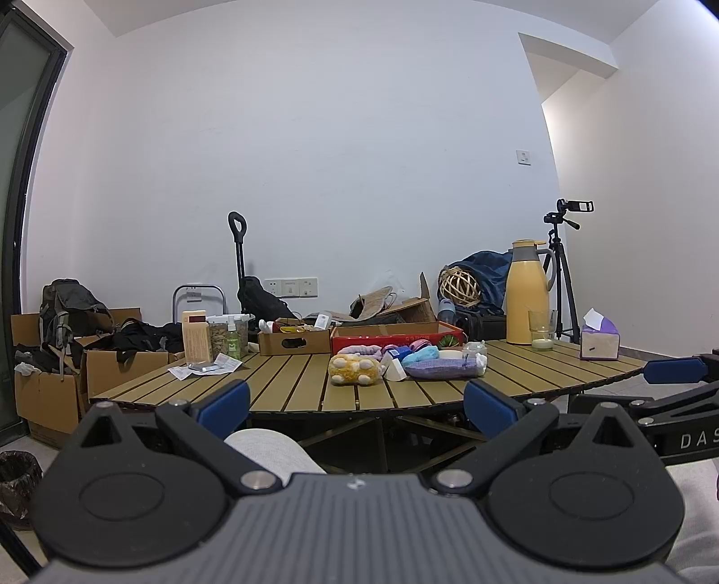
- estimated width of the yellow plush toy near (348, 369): 5.4cm
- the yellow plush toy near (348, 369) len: 10.2cm
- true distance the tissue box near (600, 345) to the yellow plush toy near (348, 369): 55.6cm
